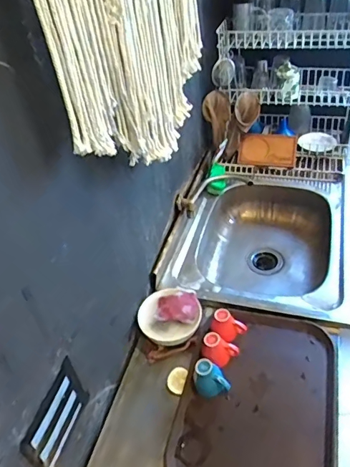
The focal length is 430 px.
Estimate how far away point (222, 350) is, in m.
0.907
